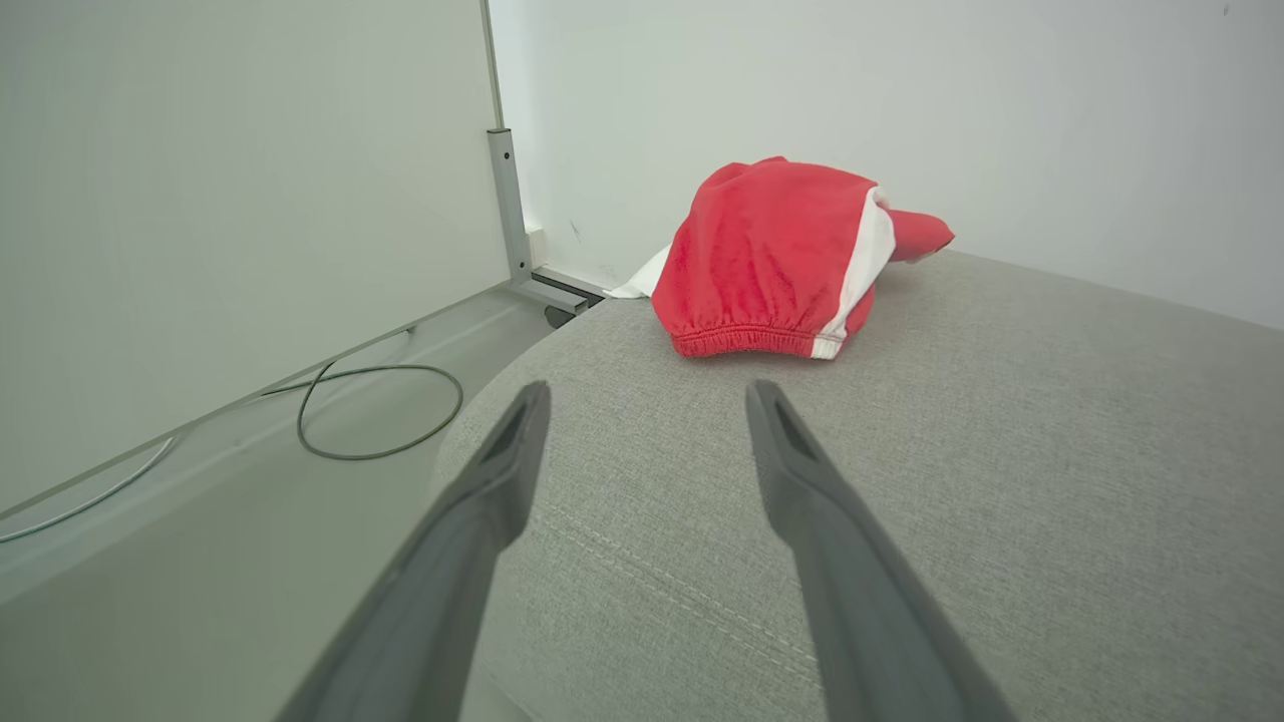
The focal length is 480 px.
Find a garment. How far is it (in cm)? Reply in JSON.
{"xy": [771, 261], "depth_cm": 30.1}
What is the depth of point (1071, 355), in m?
0.31
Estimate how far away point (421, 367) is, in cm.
90.4
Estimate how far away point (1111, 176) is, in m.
0.52
